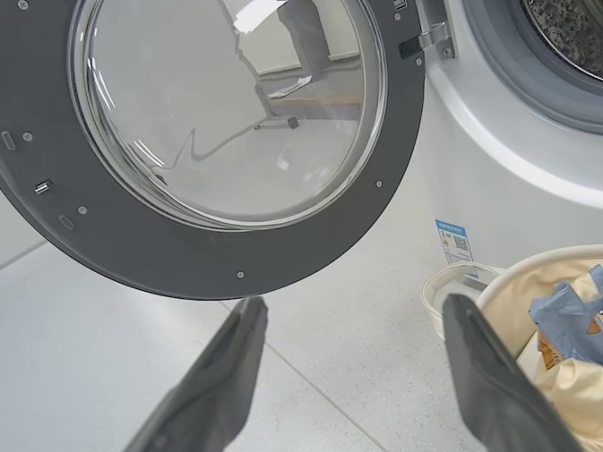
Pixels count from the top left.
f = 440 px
camera to the point at column 552, row 58 distance pls
(Unit: m) Return JSON.
=> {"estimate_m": 0.500}
Which is closer to the camera if you compare the point at column 213, row 401 and the point at column 305, row 317? Return JSON.
=> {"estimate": "point at column 213, row 401"}
how far away is the point at column 211, row 370 from the point at column 552, row 58
(Unit: m) Return JSON.
=> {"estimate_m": 0.566}
Where along the depth axis is the point at column 525, row 41, counting from the camera? (Unit: m) Return JSON.
=> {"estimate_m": 0.506}
Find the distance between the point at column 211, row 370 and the camera. (Unit: m) Return JSON.
=> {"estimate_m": 0.085}
Can you tell how far the point at column 99, row 115 is from the camera? (Unit: m) Return JSON.
=> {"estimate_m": 0.431}
0.2 m — is the point at column 248, row 363 closer than that to the camera? Return JSON.
=> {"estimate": true}
